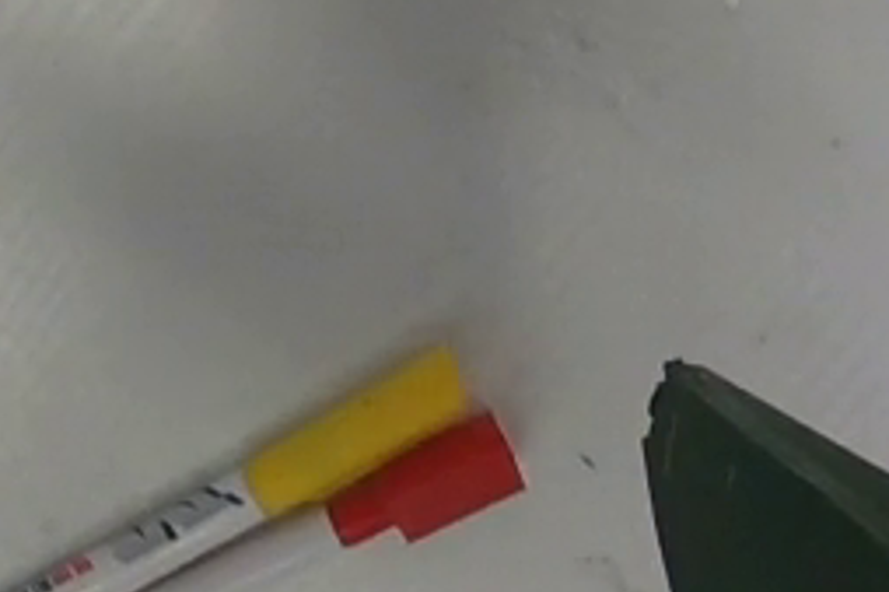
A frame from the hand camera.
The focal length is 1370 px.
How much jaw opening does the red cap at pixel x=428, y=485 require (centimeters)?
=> Roughly 1.4 cm.
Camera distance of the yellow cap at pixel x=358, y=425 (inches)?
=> Roughly 9.3 in.
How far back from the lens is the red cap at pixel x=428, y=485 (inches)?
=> Roughly 9.2 in.
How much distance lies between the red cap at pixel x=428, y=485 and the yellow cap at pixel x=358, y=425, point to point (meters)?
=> Roughly 0.016 m.
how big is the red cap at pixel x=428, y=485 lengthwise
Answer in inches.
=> Roughly 1.3 in.
